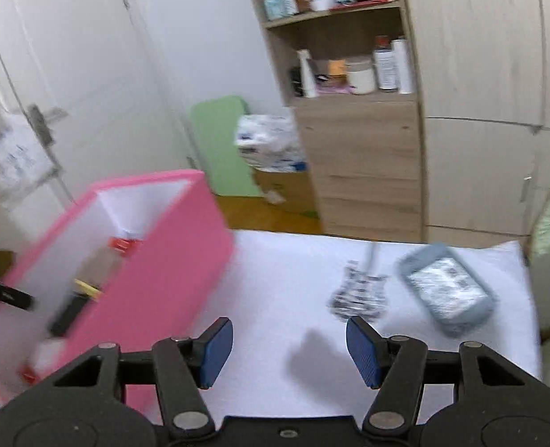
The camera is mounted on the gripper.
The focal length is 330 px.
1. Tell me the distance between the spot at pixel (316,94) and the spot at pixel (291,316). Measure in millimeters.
1047
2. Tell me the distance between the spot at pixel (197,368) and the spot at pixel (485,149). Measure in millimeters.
1091
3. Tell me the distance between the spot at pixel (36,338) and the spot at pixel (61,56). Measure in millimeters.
1449
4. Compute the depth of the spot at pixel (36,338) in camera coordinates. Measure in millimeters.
322
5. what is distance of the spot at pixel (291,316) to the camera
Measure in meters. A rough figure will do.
0.30
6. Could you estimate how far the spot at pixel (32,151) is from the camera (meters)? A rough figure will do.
1.13
